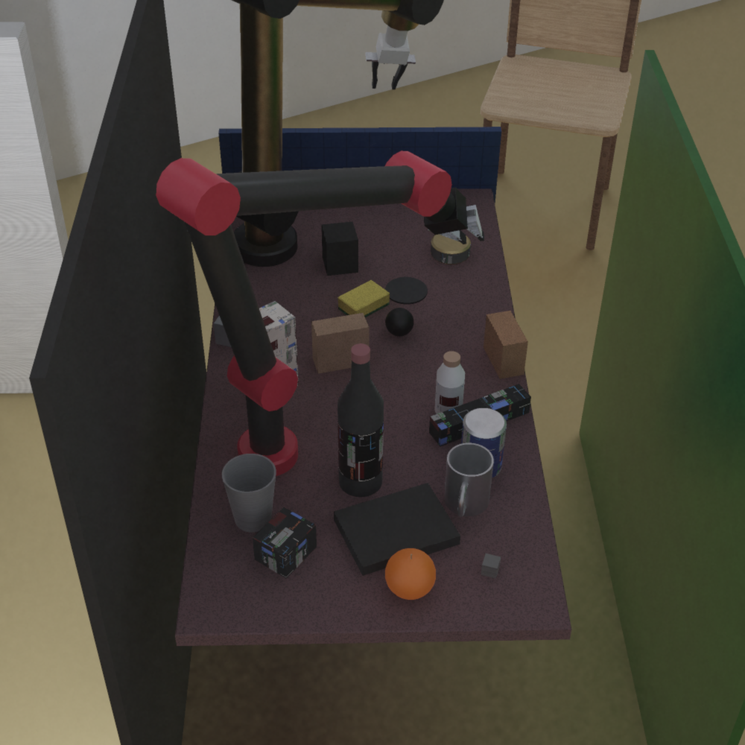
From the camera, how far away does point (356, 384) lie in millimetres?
1899

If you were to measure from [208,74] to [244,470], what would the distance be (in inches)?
106.17

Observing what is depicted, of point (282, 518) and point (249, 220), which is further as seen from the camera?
point (249, 220)

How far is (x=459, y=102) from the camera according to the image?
4.721m

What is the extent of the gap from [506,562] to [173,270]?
3.403ft

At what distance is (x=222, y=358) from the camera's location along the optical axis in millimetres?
2308

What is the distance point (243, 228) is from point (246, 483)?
0.769 meters

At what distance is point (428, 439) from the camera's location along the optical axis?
2.146 meters

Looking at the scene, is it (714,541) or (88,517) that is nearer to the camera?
(88,517)

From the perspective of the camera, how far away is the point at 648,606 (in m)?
2.584

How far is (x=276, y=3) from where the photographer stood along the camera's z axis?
2.179 m

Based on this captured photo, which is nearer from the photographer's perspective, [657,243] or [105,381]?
[105,381]

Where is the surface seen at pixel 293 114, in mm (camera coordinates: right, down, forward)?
(-309, -1005, 4626)

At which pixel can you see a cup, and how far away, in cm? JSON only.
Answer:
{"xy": [249, 479], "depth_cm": 198.9}

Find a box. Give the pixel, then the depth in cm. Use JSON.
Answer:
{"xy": [395, 527], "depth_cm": 196.1}

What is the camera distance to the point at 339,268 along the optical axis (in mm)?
2500

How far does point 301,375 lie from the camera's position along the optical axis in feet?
7.460

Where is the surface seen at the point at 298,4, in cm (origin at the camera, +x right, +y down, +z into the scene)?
(-14.0, -69.7, 224.9)

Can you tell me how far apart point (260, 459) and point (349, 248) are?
66.2 cm
